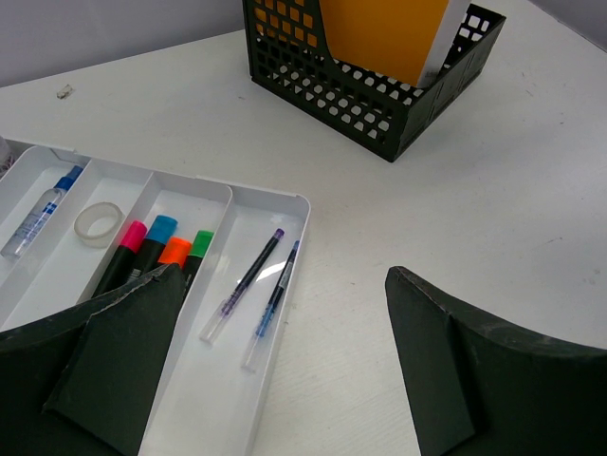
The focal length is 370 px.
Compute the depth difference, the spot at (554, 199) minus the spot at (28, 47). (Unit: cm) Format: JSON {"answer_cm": -9.1}
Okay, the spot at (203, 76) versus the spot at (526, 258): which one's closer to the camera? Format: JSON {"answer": "spot at (526, 258)"}
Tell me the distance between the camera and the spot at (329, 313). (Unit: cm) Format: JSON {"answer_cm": 37.6}
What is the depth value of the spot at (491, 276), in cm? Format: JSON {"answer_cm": 39.6}
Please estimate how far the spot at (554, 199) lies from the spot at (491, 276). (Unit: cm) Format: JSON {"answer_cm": 14.8}
